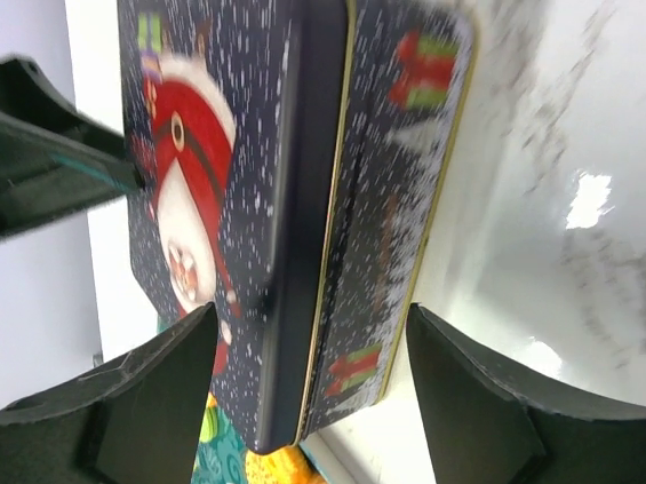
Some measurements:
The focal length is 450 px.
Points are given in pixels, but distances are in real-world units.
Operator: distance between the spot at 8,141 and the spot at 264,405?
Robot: Roughly 17.6cm.
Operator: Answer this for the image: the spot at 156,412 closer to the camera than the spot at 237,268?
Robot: yes
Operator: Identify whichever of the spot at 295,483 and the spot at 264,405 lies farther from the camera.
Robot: The spot at 295,483, it's more distant.
